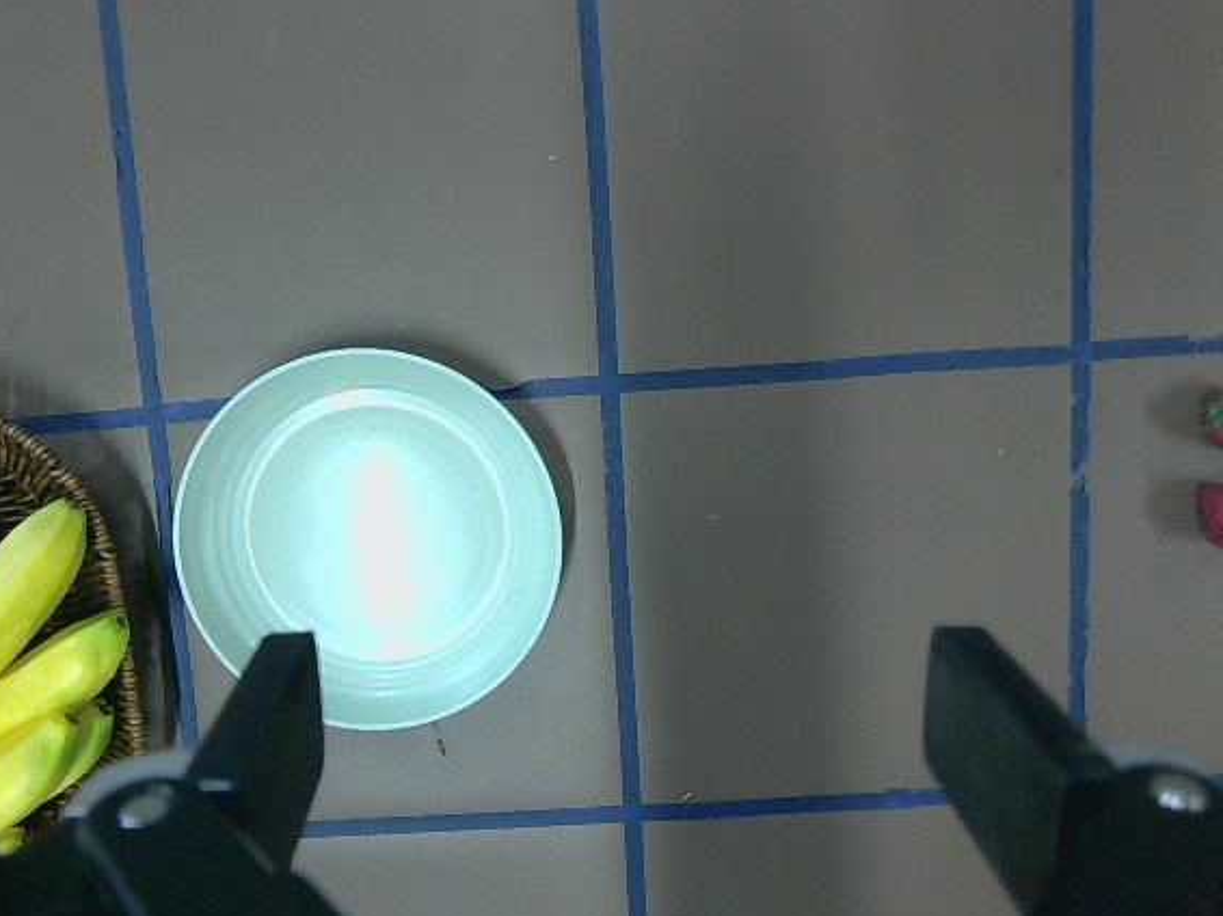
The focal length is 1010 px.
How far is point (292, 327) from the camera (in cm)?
52.1
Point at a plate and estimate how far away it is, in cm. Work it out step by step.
Position in the image: (366, 502)
Edges: (197, 443), (541, 627)
Size in pixels = √((541 − 197)² + (627 − 443)²) = 390 px
Actual size ≈ 19.8 cm
Distance = focal length × actual size ÷ size in pixels = 1010 × 19.8 ÷ 390 = 51.3 cm
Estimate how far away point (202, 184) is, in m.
0.51
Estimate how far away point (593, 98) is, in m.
0.50
